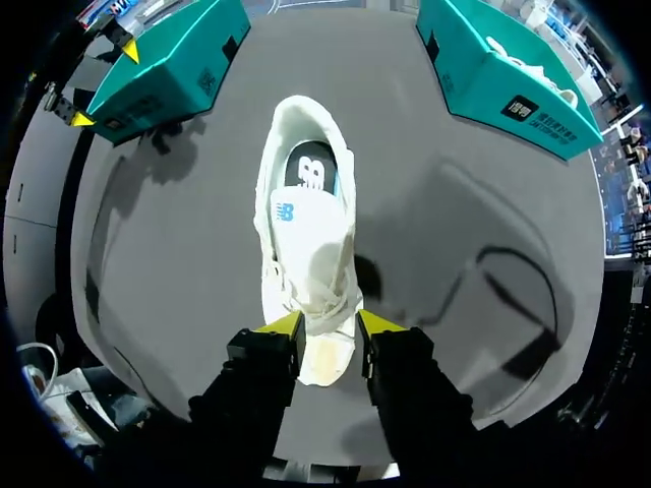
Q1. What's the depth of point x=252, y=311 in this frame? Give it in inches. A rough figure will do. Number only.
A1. 10

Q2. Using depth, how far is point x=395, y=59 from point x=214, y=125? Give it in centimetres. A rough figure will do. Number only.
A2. 34

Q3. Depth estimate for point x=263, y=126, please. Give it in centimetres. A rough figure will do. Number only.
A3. 28

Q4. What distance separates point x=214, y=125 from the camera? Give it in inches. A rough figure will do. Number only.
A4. 11

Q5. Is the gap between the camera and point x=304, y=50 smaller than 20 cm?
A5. Nope.

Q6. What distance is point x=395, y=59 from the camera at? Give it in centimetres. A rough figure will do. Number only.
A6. 28

